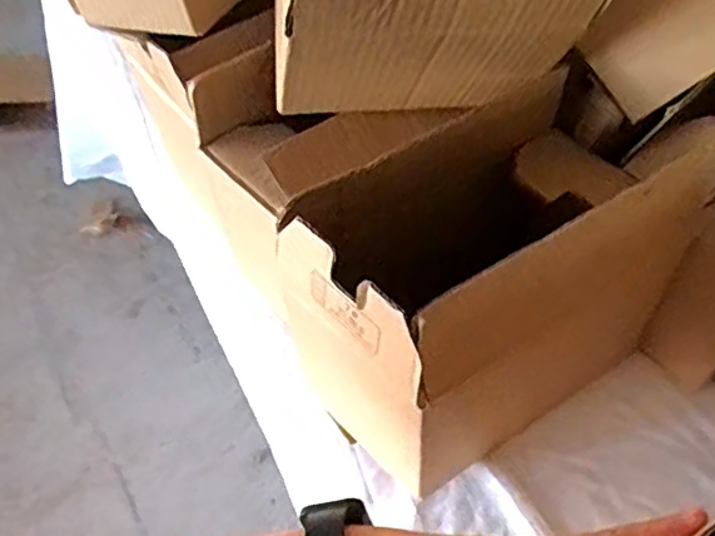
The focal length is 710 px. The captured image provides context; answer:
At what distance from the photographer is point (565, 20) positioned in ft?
1.301

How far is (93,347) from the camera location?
1321 mm

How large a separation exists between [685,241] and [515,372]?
0.496 feet

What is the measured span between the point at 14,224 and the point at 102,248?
210mm

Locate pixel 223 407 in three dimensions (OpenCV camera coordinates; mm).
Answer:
(-238, 249, 1275)

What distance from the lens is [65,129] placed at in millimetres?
1355

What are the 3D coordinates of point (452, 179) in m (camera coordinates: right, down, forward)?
(0.066, -0.061, 0.490)

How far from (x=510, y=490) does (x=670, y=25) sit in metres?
0.342

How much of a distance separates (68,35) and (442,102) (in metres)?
0.957

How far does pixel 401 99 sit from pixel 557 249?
0.161m

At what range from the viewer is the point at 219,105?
0.509 m

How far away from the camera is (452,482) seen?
534mm

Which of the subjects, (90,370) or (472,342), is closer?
(472,342)

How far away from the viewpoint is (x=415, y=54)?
415 millimetres

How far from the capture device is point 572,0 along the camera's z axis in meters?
0.378

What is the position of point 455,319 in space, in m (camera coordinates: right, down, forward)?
(0.052, 0.028, 0.375)

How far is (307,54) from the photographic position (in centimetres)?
40.3

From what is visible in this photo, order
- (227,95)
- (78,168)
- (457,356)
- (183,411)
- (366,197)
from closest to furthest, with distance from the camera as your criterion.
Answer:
(457,356) → (366,197) → (227,95) → (183,411) → (78,168)

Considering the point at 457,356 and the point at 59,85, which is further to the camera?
the point at 59,85

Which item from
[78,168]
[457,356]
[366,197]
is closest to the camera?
[457,356]

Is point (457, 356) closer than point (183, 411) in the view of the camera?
Yes

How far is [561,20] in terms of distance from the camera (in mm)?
395

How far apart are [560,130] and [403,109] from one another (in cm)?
15.9
